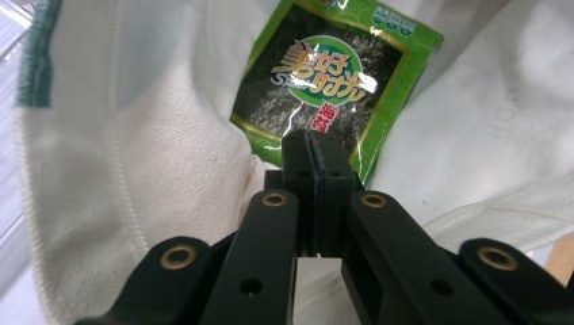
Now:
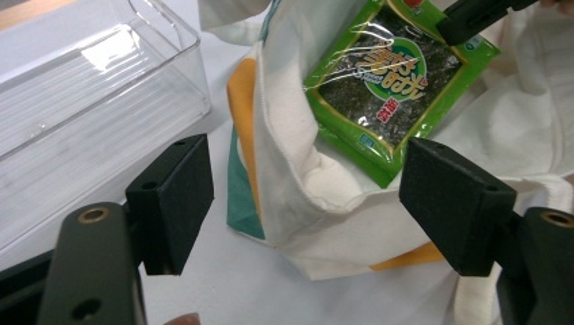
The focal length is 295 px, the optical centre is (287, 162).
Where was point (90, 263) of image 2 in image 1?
on the gripper
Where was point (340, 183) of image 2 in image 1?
hidden
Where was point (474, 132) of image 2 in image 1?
[497, 72]
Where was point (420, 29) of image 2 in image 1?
moved
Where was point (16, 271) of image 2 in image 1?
on the gripper
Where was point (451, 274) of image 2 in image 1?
hidden
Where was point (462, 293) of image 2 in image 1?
hidden
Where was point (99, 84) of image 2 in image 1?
out of view
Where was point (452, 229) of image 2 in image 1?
on the gripper
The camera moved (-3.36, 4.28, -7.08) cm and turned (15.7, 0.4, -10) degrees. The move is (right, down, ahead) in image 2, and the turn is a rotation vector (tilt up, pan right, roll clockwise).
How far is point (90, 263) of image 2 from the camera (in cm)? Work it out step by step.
Match in image 1: it moves with the camera, so can't triangulate
Estimated depth ~ 5.7 cm
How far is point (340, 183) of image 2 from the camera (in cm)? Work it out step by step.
Match in image 1: hidden, so can't triangulate
Estimated depth ~ 19.5 cm
